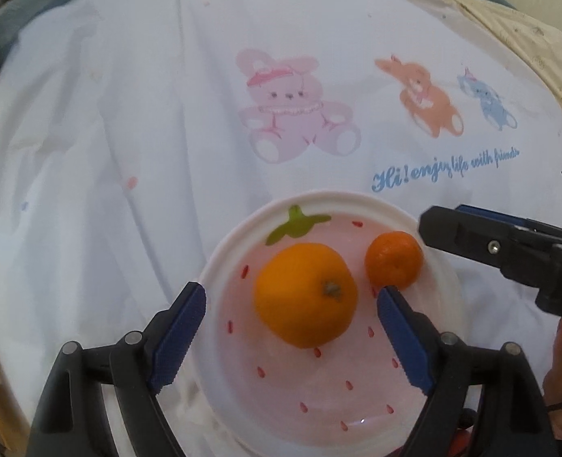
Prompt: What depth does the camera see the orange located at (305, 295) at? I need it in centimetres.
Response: 12.4

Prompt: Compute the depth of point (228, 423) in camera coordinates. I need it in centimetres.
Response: 11.2

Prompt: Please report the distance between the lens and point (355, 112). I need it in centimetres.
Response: 22.3

